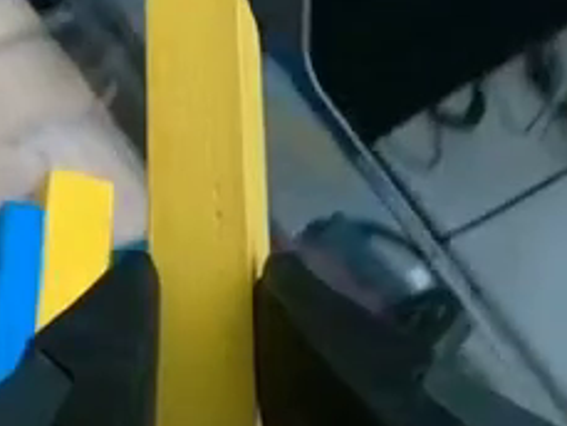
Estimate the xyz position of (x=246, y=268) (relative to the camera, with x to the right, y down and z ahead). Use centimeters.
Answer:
(-0.6, 0.7, 11.1)

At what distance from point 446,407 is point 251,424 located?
3.8 cm

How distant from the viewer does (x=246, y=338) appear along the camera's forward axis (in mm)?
107

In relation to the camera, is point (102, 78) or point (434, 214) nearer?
point (102, 78)

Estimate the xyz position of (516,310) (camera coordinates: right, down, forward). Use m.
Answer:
(0.469, 0.198, 1.801)

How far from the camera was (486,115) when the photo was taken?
2.014m

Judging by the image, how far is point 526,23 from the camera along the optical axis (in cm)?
136.1

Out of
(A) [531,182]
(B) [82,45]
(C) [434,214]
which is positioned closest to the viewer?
(B) [82,45]

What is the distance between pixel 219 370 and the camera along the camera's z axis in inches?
4.12

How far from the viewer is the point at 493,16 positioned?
4.488 feet

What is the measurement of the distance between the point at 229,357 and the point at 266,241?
0.022 m

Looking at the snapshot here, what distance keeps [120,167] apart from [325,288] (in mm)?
218

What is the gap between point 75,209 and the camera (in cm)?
26.2

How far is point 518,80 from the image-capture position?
215.6 cm

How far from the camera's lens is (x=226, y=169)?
11.7 cm

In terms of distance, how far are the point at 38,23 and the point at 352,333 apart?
257 mm

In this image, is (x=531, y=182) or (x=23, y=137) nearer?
(x=23, y=137)

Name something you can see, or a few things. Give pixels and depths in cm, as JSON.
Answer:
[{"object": "long yellow block", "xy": [206, 226], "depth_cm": 11.4}]
